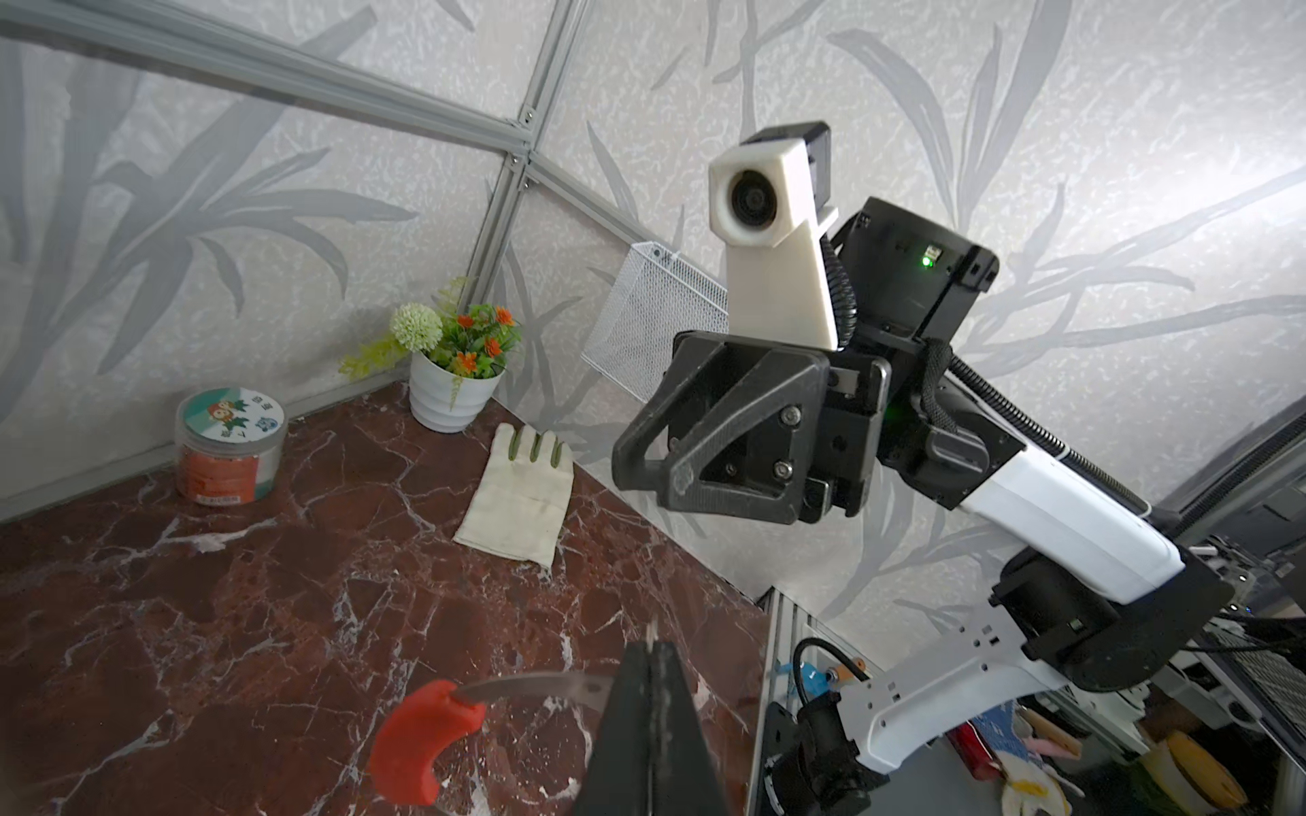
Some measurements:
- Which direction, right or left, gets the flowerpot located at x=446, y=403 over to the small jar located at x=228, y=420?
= left
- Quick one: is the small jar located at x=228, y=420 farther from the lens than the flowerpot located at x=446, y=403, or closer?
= closer
